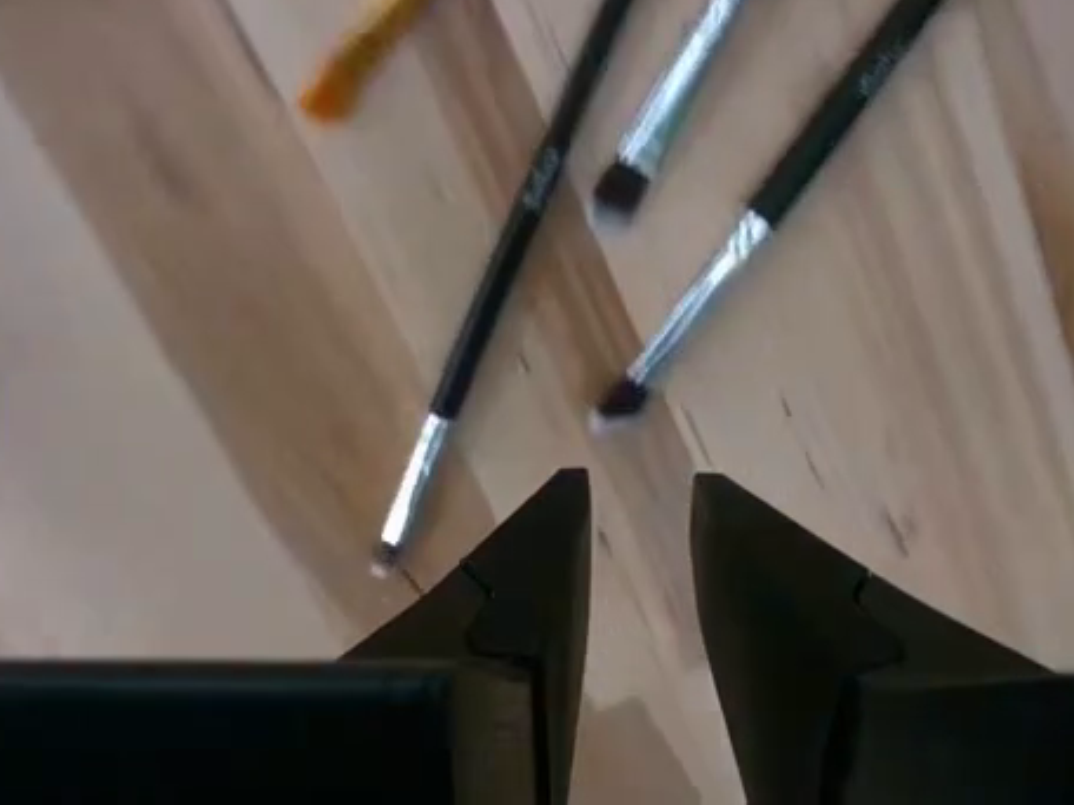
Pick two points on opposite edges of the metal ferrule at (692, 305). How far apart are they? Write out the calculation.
True size ≈ 4.3 cm
Edges: (631, 381), (763, 218)
Size in the image = √((763 - 631)² + (381 - 218)²) = 210 px
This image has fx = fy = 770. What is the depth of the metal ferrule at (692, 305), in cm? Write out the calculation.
Distance = focal length · true size / size in the image = 770 · 4.3 / 210 = 15.8 cm
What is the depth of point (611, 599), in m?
0.17
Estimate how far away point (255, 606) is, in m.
0.17
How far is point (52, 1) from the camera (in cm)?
13.6
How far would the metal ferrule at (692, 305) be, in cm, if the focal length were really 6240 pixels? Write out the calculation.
Distance = focal length · true size / size in the image = 6240 · 4.3 / 210 = 127.8 cm
